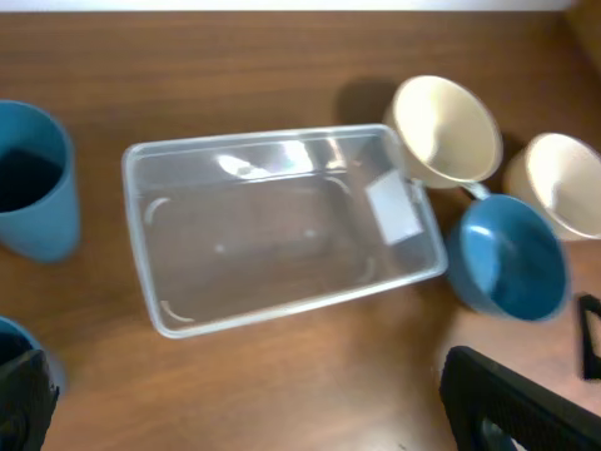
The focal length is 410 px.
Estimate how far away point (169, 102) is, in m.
0.529
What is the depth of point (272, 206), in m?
0.518
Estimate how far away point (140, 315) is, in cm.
43.0
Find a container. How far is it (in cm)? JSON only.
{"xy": [282, 223], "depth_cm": 51.3}
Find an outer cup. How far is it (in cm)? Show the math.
Location: (441, 119)
Edge pixels: (418, 77), (468, 182)
Size in pixels = sqrt((468 - 418)^2 + (182 - 77)^2) = 116 px
Physical size ≈ 16.7 cm
Distance from the camera = focal length * physical size / size in pixels = 410 * 16.7 / 116 = 59.0 cm
